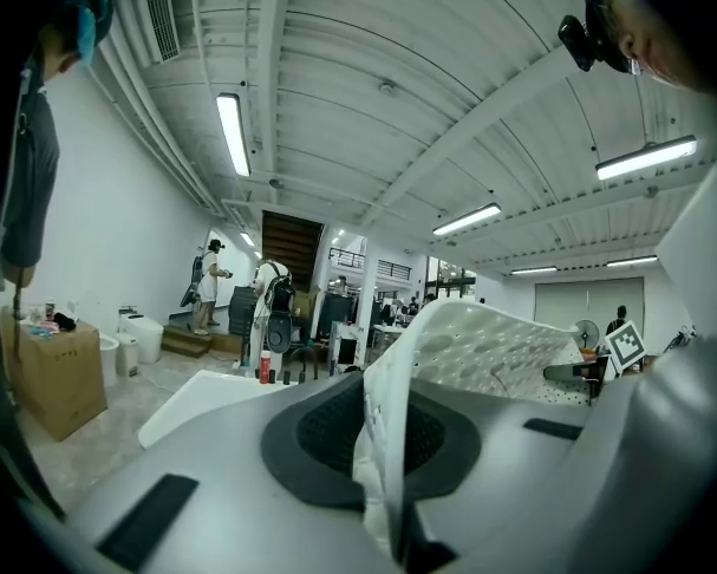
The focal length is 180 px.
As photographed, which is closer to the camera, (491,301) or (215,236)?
(215,236)

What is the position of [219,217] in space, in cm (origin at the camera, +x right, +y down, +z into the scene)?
(-331.4, -164.5, 345.3)

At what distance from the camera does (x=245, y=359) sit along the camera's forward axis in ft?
7.445

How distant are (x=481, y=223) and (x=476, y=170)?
1336 mm

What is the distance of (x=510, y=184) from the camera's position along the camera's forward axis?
5.253 feet

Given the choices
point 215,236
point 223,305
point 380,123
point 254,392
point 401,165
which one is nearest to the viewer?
point 254,392

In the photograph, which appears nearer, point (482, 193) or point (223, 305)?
point (482, 193)

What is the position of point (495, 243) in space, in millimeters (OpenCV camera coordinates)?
(2941, -928, 3222)

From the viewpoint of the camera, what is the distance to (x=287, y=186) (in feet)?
8.279

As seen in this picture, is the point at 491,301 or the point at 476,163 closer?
the point at 476,163

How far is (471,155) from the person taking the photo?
1.428 meters

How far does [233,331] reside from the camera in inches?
102.10

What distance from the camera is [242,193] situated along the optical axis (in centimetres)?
248.6

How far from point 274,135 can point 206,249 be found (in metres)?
3.126

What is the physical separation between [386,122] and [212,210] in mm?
3433

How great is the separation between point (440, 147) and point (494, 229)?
1966 millimetres

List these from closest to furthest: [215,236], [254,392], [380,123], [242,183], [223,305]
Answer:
[254,392] < [380,123] < [242,183] < [215,236] < [223,305]

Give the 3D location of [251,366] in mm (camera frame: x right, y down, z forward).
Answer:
(-1360, 1011, 1950)

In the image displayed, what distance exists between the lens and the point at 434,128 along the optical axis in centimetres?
125.4

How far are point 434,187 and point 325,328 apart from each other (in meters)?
2.883

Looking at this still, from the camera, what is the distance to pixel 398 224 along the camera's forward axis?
3.412 metres

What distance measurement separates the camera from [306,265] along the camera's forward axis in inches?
167.19

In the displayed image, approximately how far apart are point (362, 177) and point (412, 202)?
0.904 meters
